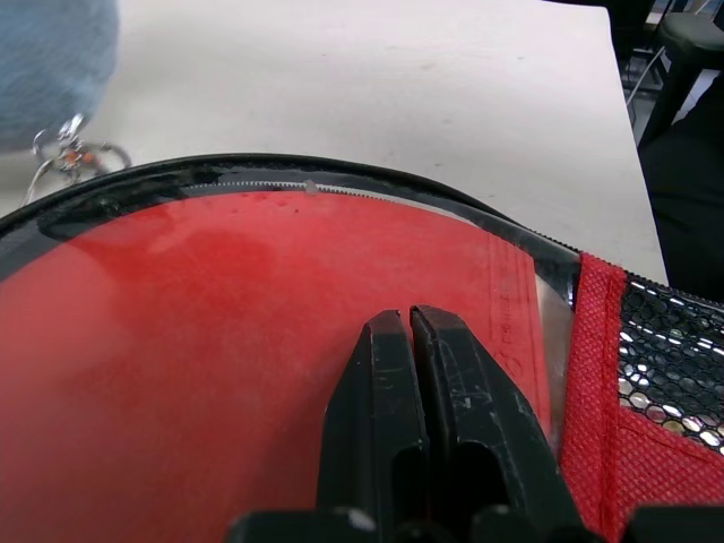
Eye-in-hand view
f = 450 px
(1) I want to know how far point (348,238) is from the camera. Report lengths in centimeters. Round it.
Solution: From the viewpoint of this photo, point (348,238) is 13 cm away.
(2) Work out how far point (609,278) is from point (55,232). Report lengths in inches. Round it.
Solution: Point (55,232) lies at a distance from point (609,278) of about 6 in.
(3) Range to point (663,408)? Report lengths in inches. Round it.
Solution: Point (663,408) is at a depth of 4 in.
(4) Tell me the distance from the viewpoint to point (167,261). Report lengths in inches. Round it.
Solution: In camera coordinates, point (167,261) has a depth of 5 in.
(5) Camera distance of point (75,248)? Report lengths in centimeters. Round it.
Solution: The z-distance from the camera to point (75,248) is 13 cm.
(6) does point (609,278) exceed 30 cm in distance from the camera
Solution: No
